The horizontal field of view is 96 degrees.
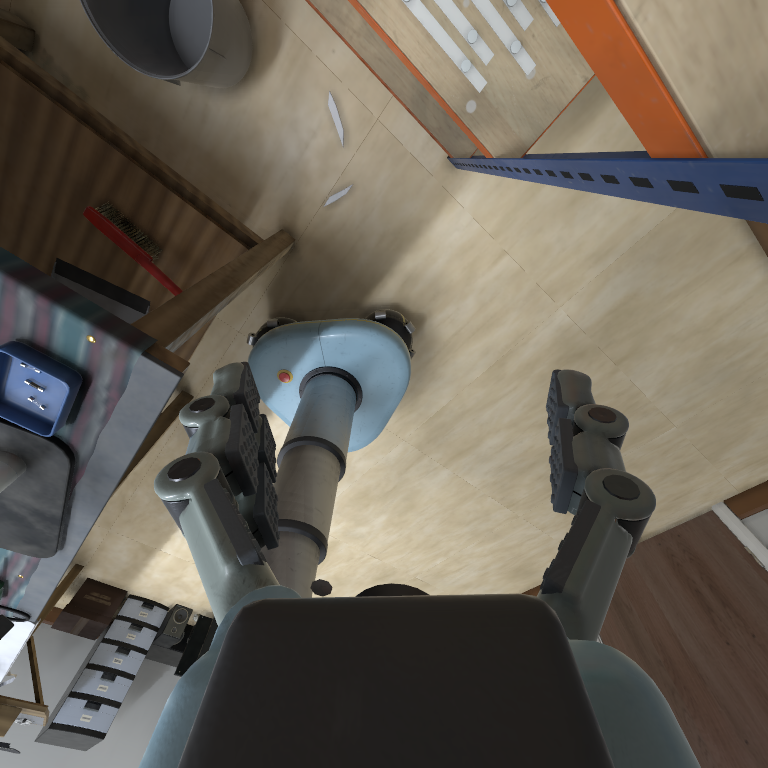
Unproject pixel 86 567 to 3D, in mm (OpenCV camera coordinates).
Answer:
(-1872, 1155, 2181)

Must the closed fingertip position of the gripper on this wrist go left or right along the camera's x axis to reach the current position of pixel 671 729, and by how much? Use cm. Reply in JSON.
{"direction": "right", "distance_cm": 2.5}

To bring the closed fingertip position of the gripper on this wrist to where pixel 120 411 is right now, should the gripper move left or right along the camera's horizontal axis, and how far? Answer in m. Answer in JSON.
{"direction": "left", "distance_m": 0.349}

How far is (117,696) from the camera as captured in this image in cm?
201.5

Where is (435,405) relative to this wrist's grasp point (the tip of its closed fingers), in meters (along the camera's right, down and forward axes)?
(0.203, 0.082, 1.272)

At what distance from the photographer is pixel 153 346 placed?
0.424 m

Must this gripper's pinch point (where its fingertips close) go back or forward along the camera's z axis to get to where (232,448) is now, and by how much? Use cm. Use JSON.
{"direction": "back", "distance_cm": 5.2}

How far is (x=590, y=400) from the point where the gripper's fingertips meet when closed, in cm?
6.9

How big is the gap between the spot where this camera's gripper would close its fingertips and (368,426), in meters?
1.016

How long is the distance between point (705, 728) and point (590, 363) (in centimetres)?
150.4

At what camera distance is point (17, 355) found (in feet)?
1.240

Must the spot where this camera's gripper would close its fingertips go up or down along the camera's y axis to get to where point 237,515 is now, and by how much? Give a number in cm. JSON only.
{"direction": "down", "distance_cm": 2.2}

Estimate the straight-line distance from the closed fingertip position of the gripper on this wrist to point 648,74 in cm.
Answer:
17.5

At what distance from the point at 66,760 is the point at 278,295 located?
318.0 cm

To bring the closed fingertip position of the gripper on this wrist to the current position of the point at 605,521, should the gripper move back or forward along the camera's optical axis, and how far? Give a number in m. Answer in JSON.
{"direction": "back", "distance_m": 0.066}

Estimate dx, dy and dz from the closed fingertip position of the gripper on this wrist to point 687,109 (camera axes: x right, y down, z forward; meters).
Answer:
(0.126, -0.126, 0.007)

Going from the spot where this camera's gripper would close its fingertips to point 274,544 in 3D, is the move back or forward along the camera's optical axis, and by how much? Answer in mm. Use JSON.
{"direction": "back", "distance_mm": 31}

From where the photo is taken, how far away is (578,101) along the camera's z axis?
2.893ft

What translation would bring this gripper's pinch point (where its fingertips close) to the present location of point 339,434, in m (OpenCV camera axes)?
(-0.116, 0.118, 0.703)

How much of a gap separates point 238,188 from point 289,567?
1012 millimetres
